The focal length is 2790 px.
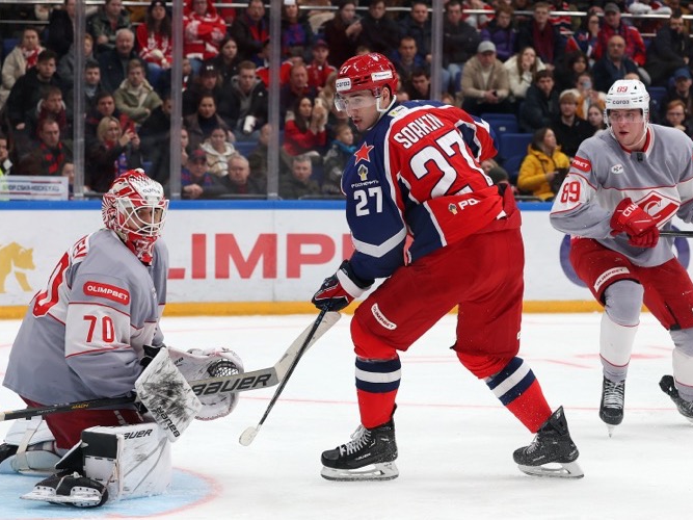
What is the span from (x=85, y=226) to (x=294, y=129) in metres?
1.69

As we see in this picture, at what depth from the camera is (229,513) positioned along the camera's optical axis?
6.89 m

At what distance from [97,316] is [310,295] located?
10961 millimetres

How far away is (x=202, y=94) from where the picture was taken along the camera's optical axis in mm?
17831

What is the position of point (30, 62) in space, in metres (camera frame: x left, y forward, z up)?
(1.95, 17.23, 1.22)

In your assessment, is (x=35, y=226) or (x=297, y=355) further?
(x=35, y=226)

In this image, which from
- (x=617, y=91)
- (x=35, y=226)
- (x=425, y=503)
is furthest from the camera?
(x=35, y=226)

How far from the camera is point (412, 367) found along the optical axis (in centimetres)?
1291

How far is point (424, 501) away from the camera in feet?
23.8

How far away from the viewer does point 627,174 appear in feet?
32.2

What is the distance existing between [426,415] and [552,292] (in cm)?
842

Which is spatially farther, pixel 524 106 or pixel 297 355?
pixel 524 106

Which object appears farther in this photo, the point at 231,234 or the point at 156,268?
the point at 231,234

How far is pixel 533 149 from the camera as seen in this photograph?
62.1ft

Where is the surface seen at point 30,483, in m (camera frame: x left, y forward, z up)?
(0.86, 7.58, -0.61)

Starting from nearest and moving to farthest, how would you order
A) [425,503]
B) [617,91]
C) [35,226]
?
1. [425,503]
2. [617,91]
3. [35,226]

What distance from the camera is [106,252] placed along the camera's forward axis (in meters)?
7.16

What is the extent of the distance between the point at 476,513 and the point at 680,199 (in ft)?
10.9

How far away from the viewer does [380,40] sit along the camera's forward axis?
18788 mm

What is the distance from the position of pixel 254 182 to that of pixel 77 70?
1398mm

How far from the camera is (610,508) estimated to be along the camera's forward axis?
7110 mm

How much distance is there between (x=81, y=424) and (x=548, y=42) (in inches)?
493

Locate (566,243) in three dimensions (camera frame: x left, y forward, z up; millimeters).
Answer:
(-1462, 18575, 107)
